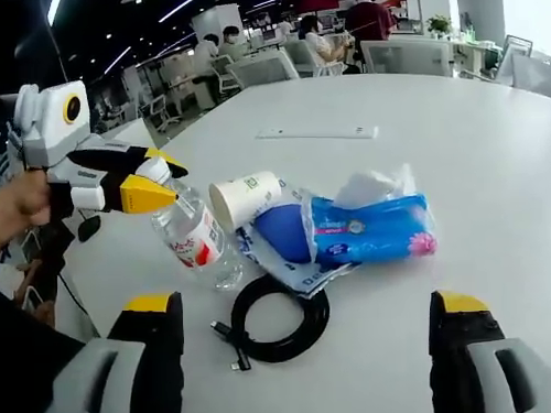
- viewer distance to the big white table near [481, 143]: 13 inches
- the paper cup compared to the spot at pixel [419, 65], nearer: the paper cup
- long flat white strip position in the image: [316, 132]
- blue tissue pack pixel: [369, 226]
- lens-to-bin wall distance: not in this picture
